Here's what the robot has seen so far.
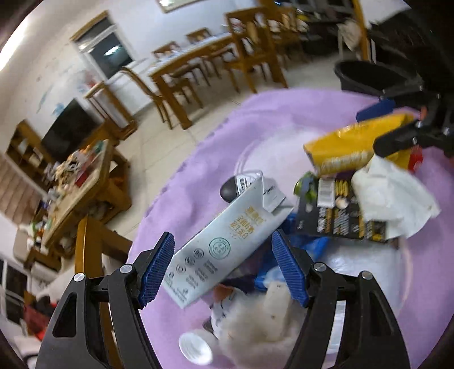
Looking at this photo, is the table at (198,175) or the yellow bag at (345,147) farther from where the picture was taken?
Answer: The table.
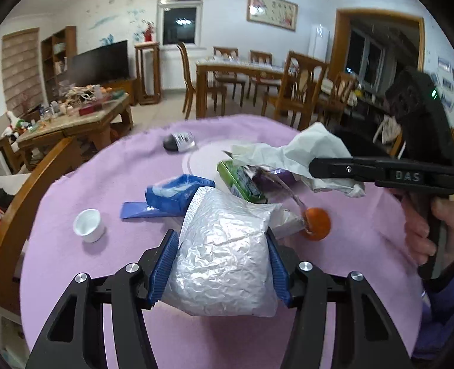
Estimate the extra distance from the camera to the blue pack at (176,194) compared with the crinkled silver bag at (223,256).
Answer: Roughly 73 mm.
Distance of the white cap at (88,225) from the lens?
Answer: Roughly 161 mm.
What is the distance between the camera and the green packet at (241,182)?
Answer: Roughly 208 mm.
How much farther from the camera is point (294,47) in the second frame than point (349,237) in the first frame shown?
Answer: 2466 mm.
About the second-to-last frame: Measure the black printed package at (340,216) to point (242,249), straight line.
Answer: Roughly 79 mm.
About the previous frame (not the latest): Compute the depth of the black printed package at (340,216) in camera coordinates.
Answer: Roughly 112 mm.
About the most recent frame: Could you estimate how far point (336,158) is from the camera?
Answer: Roughly 129 mm.
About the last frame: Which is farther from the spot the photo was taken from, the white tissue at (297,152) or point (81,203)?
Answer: Point (81,203).
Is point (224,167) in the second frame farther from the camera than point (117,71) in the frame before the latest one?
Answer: No.
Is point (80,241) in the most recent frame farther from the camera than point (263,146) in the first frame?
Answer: No.
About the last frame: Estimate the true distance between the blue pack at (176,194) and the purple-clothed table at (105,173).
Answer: Roughly 153 mm.
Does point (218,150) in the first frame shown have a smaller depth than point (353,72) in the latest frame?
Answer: Yes.
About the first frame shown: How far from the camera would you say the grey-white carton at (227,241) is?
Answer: Roughly 118 mm.
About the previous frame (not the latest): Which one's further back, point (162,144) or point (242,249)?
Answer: Point (162,144).
